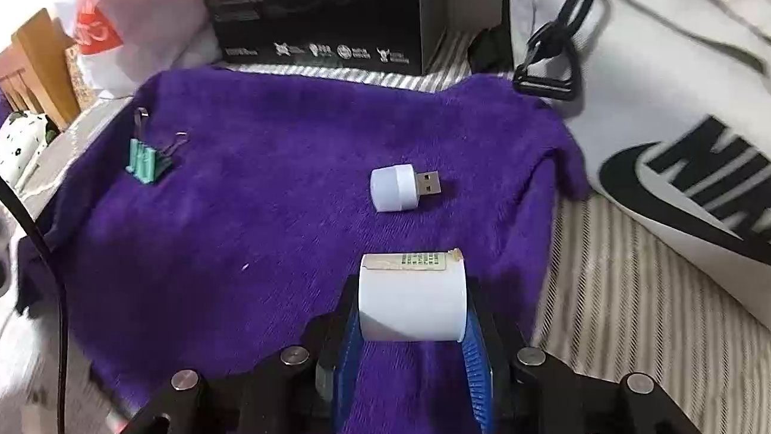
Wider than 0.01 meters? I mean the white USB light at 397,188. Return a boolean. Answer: True
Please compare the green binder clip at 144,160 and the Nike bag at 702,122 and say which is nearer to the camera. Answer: Nike bag
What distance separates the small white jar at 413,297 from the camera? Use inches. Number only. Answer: 4.1
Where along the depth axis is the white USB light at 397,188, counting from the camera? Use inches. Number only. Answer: 7.2
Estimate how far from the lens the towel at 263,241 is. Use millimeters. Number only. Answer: 186
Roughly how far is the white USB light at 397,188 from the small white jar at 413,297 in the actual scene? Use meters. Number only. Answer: 0.085
